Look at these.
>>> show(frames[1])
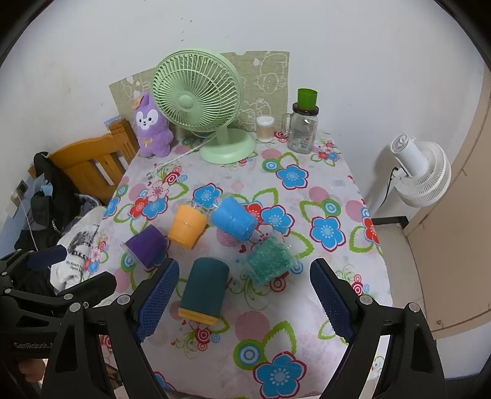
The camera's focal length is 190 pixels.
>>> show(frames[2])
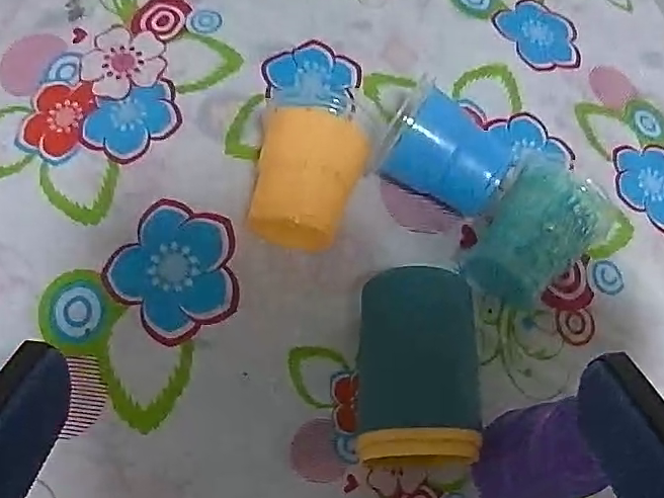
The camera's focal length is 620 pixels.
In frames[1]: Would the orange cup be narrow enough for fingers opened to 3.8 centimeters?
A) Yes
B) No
B) No
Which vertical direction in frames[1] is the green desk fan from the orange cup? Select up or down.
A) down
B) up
B) up
